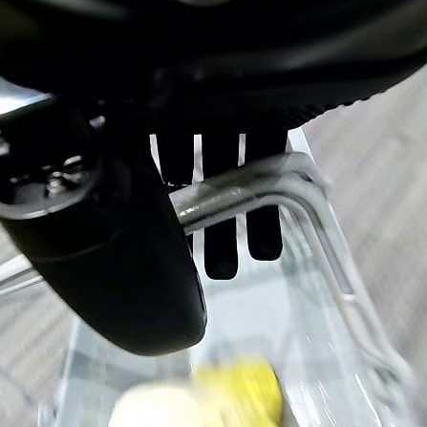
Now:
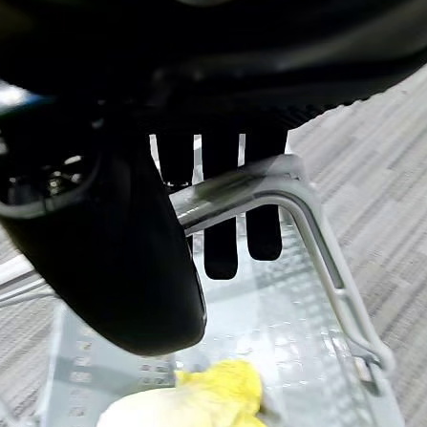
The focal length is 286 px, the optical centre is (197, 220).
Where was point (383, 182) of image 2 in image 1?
hidden
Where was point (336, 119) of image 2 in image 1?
hidden
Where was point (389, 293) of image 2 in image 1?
hidden
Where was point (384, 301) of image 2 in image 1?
hidden
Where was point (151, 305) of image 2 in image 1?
on the gripper
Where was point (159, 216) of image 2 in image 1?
on the gripper
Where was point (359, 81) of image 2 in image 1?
on the gripper
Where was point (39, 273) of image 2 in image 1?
on the gripper
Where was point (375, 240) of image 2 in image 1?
hidden
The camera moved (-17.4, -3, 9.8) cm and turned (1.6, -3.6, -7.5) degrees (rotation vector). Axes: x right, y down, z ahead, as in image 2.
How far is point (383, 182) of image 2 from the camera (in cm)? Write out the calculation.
Same point in image 1: hidden, so can't triangulate
Depth by eye ≈ 81.2 cm
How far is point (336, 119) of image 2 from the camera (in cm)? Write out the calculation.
Same point in image 1: hidden, so can't triangulate
Depth by eye ≈ 105.1 cm
